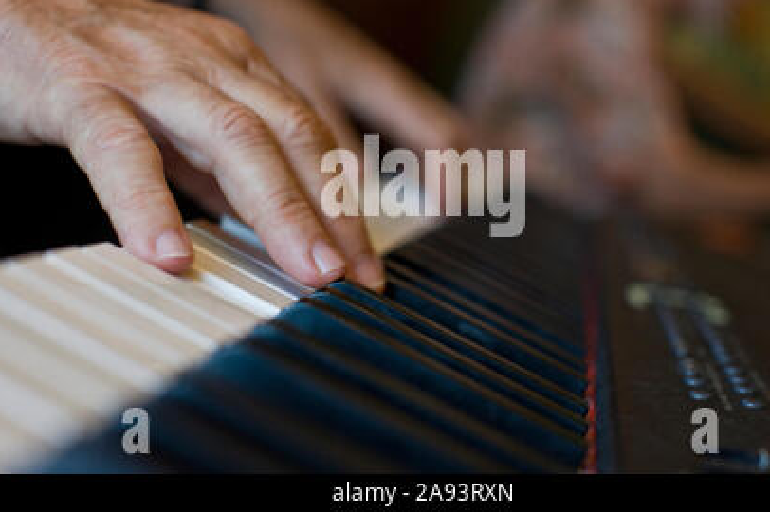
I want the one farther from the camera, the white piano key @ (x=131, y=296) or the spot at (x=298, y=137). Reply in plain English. Given the white piano key @ (x=131, y=296) and the spot at (x=298, y=137), the farther one from the lens is the spot at (x=298, y=137).
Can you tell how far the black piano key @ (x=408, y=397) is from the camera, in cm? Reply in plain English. The black piano key @ (x=408, y=397) appears at a camera distance of 27.9 centimetres.
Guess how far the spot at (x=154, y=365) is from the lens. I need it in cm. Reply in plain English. Relative to the camera, the spot at (x=154, y=365) sits at a depth of 26.3 centimetres.
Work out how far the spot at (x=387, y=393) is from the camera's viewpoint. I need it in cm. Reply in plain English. The depth of the spot at (x=387, y=393) is 27.8 centimetres.
